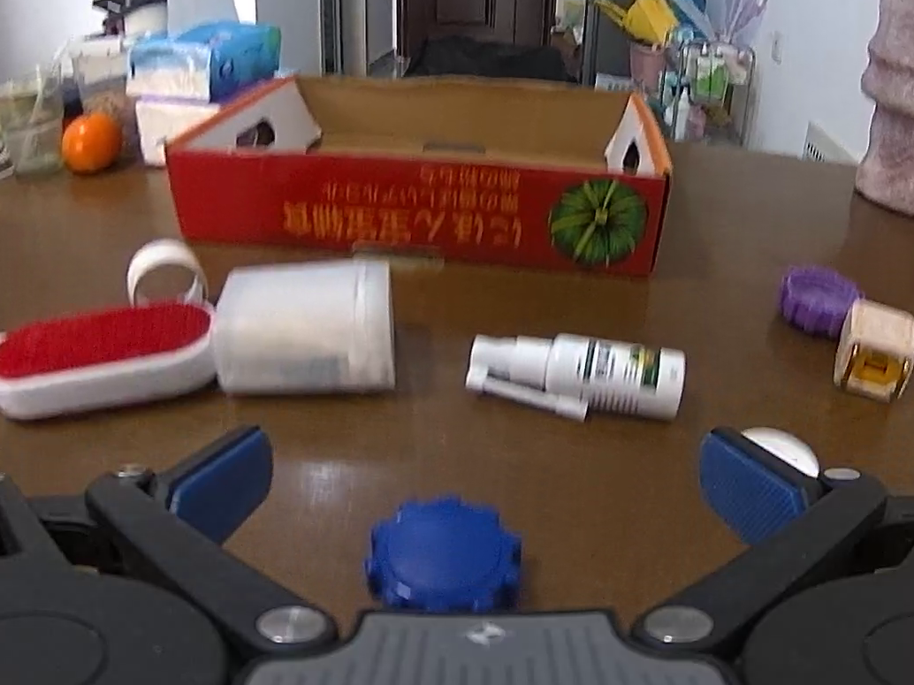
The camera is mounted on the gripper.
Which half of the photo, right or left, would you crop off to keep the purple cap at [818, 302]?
left
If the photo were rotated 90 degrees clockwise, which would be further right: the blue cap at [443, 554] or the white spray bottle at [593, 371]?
the white spray bottle
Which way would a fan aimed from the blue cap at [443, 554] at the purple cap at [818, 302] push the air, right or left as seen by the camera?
right
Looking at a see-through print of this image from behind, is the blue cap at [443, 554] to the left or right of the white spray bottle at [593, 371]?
right
